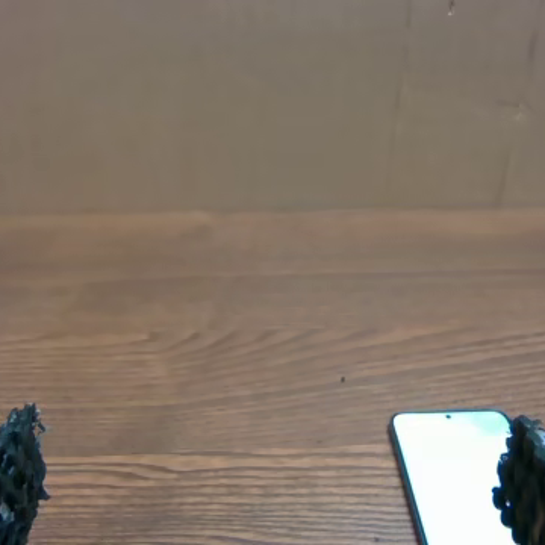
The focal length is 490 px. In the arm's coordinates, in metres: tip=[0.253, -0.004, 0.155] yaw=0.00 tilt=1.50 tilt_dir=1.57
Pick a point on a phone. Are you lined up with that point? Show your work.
Phone: pixel (450, 444)
Going straight down, the gripper lands: below the image
Gap right in the image ≈ 0.107 m
Gap up in the image ≈ 0.137 m
Image right, in the arm's axes = (cos(yaw), sin(yaw)) = (cos(0.00), sin(0.00)) = (1.000, 0.000)
Image up, in the arm's axes = (-sin(yaw), cos(yaw)) = (0.000, 1.000)
Move = gap right · image right + gap up · image up = 0.107 · (1.000, 0.000) + 0.137 · (0.000, 1.000) = (0.107, 0.137) m
Target = tip + move = (0.253, -0.004) + (0.107, 0.137) = (0.360, 0.133) m
Length of the move = √(0.107² + 0.137²) = 0.174 m
Lined up (within 0.02 m)? 0.174 ≥ 0.02, so no
